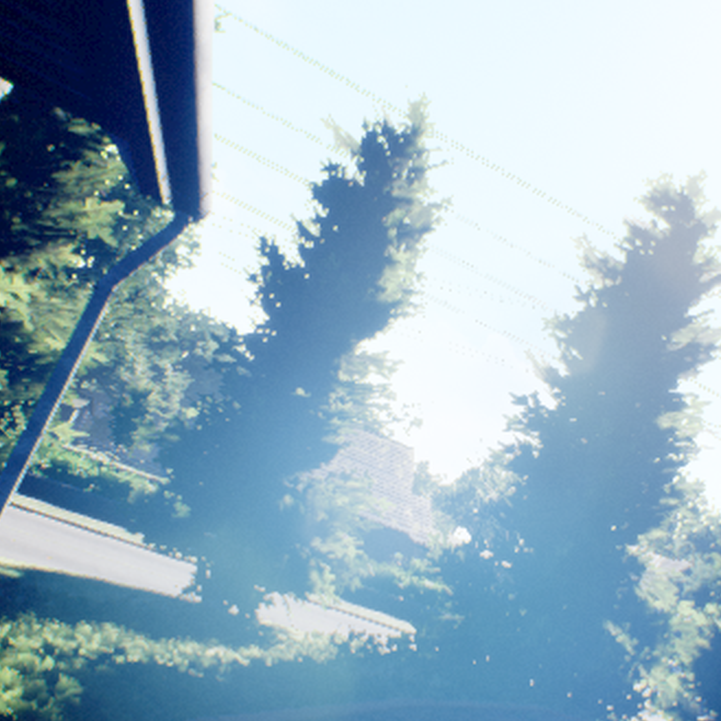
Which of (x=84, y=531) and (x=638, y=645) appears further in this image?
(x=84, y=531)

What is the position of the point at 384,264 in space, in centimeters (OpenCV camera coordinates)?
(50, -156, 1196)

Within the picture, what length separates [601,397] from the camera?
40.7ft

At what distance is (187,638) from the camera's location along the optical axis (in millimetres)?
8549

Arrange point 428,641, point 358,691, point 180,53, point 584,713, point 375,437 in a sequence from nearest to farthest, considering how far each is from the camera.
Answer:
point 180,53 < point 358,691 < point 584,713 < point 428,641 < point 375,437

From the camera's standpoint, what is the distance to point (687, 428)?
11.9 metres

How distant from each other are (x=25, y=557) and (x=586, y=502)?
40.2ft

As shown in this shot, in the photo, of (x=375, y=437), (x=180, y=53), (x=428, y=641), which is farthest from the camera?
(x=375, y=437)

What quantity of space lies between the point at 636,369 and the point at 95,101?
10.0 metres

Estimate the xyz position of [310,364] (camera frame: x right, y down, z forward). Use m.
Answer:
(-0.68, 0.12, 11.06)

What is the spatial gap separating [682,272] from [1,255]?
11262 millimetres

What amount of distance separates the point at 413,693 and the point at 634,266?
9.24m

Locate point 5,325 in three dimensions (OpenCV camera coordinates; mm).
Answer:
(-4789, -413, 10796)

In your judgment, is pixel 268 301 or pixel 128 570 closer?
pixel 268 301

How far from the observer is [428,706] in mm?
6676

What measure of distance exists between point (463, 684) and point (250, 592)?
338 centimetres

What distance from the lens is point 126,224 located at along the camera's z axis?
8360cm

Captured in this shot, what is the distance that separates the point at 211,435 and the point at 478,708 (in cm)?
577

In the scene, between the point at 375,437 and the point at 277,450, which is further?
the point at 375,437

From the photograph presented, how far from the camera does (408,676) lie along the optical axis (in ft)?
24.9

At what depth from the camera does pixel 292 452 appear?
11.5 metres

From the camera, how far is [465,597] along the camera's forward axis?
12.2 m

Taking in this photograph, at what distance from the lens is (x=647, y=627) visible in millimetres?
10680
